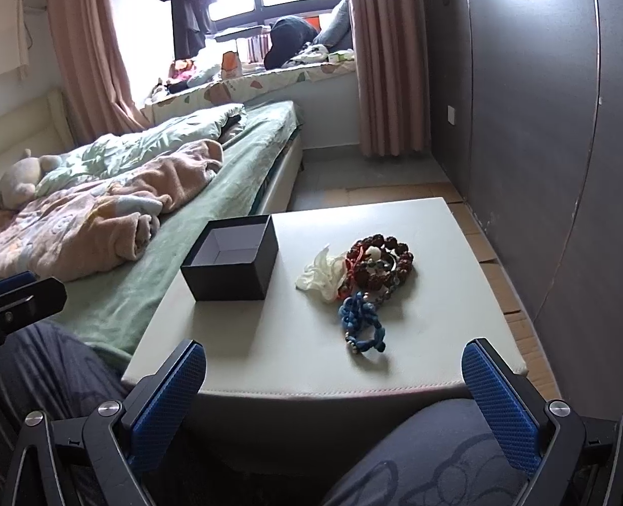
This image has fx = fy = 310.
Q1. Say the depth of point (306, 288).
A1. 38.4 centimetres

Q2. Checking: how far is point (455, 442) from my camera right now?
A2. 16.8 centimetres

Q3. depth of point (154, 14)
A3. 176.6 centimetres

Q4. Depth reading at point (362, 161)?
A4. 187.2 centimetres

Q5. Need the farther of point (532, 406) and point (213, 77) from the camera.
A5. Point (213, 77)

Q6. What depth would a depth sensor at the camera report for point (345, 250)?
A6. 43.6 centimetres

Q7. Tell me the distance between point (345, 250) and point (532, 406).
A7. 37.9 centimetres

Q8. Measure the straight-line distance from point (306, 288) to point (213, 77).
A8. 243.0 centimetres

